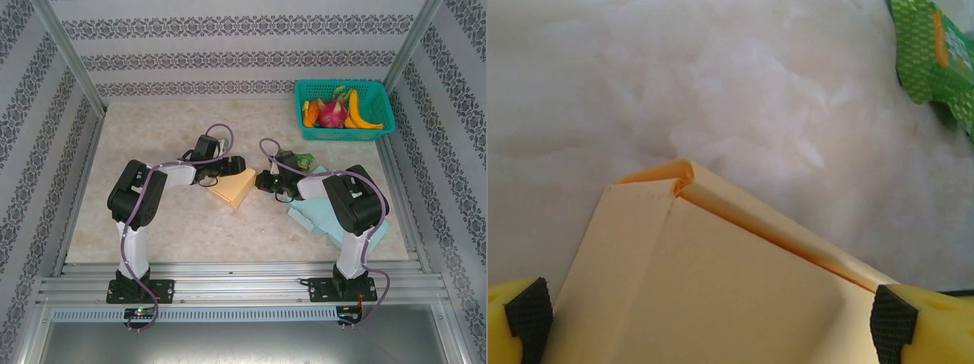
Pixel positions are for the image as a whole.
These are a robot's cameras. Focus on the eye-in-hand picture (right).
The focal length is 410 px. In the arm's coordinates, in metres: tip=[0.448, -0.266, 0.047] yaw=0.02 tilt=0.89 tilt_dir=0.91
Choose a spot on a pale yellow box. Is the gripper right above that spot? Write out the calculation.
Pale yellow box: at (716, 307)
Where the gripper would land: (712, 302)
Gap right in the picture ≈ -0.008 m
Gap up in the picture ≈ 0.001 m
Picture right, in the arm's axes = (cos(yaw), sin(yaw)) = (cos(0.02), sin(0.02)) = (1.000, 0.020)
Picture up, in the arm's axes = (-sin(yaw), cos(yaw)) = (-0.020, 1.000)
Move = gap right · picture right + gap up · picture up = -0.008 · (1.000, 0.020) + 0.001 · (-0.020, 1.000) = (-0.008, 0.001) m
Target = tip + move = (0.448, -0.266) + (-0.008, 0.001) = (0.440, -0.265) m
Length of the move = √((-0.008)² + 0.001²) = 0.008 m
Lined up (within 0.02 m)? 0.008 < 0.02, so yes
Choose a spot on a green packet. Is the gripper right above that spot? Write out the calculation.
Green packet: at (956, 74)
Where the gripper would land: (712, 302)
Gap right in the picture ≈ 0.161 m
Gap up in the picture ≈ 0.097 m
Picture right, in the arm's axes = (cos(yaw), sin(yaw)) = (cos(0.02), sin(0.02)) = (1.000, 0.020)
Picture up, in the arm's axes = (-sin(yaw), cos(yaw)) = (-0.020, 1.000)
Move = gap right · picture right + gap up · picture up = 0.161 · (1.000, 0.020) + 0.097 · (-0.020, 1.000) = (0.159, 0.100) m
Target = tip + move = (0.448, -0.266) + (0.159, 0.100) = (0.607, -0.166) m
Length of the move = √(0.159² + 0.100²) = 0.188 m
Lined up (within 0.02 m)? 0.188 ≥ 0.02, so no
